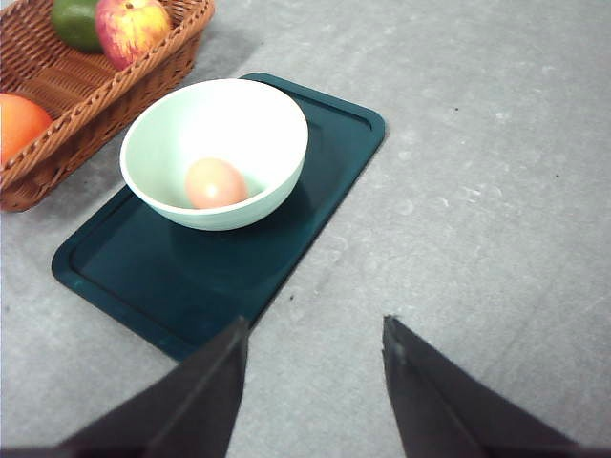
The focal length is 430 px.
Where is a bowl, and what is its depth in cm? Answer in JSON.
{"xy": [244, 123], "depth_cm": 35.8}
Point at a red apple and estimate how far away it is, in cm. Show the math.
Pixel: (130, 26)
Edges: (97, 34), (165, 34)
Apparent size = 165 - 97 = 68 px
Real size ≈ 5.8 cm
Distance from the camera = focal length · real size / apparent size = 430 · 5.8 / 68 = 36.7 cm
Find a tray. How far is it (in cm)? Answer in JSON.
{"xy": [175, 281], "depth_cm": 31.4}
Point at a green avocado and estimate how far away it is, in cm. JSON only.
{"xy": [73, 16], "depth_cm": 42.4}
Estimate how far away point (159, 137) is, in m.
0.34
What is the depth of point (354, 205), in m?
0.35
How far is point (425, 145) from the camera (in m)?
0.38
